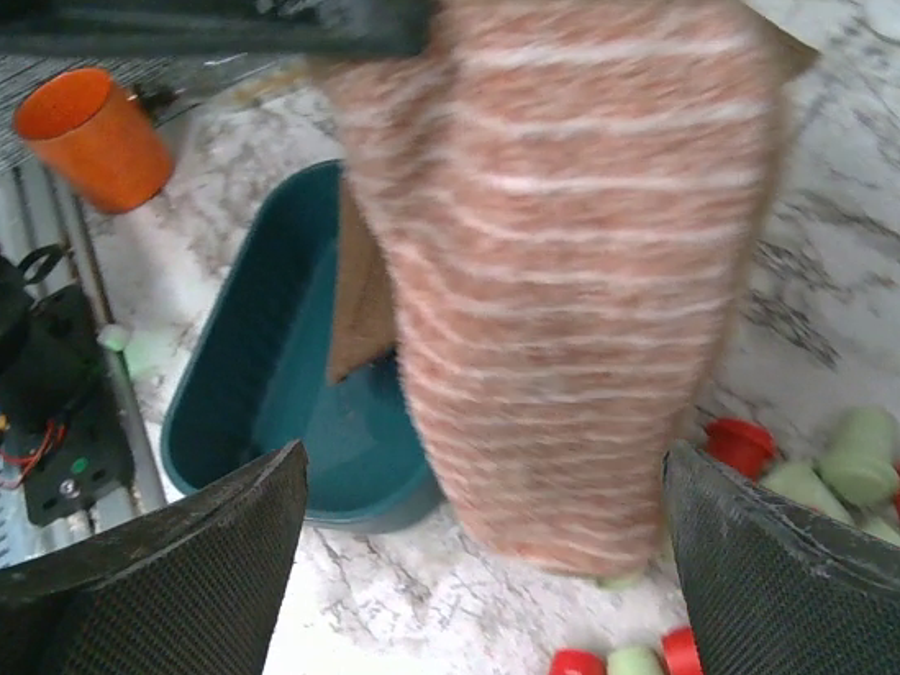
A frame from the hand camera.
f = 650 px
Measured from the gripper's fingertips, the closer of the green-lidded cup at (856,466) and the dark teal storage basket at (254,392) is the green-lidded cup.
direction to move the dark teal storage basket at (254,392) to reach the pink striped cloth at (561,174), left or right: right
Vertical direction in the photo, the pink striped cloth at (561,174) to the dark teal storage basket at (254,392): down.
